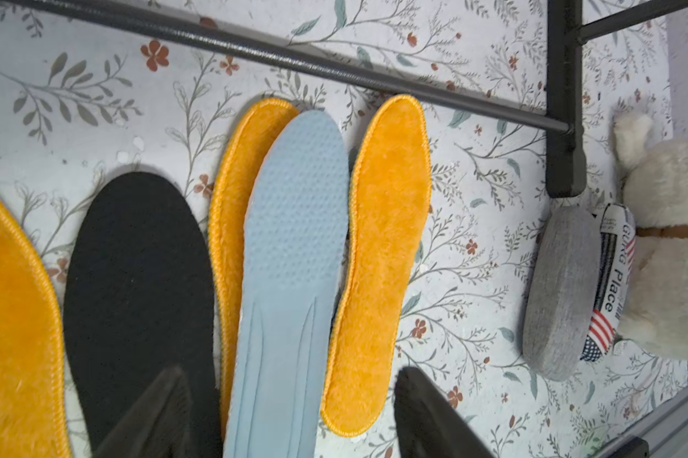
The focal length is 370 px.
Input: If a robot used the yellow-edged insole near (x=269, y=116)'s position as its estimate of where the yellow insole near (x=390, y=198) is, which way would that estimate be off in the image, left or right?
Output: left
Input: To crop the yellow-edged insole near (x=269, y=116) out of the photo while keeping the light blue-grey insole near (x=298, y=203), which edge should you trim from: top or bottom?
Output: top
Input: If objects in the photo were listed from top to bottom, which of the yellow-edged insole near (x=269, y=116) or the light blue-grey insole near (x=298, y=203) would come earlier?
Output: the yellow-edged insole
Input: The yellow insole near (x=390, y=198) is not as close as the yellow-edged insole near (x=269, y=116) to which side edge of the photo, left or right?
Output: left
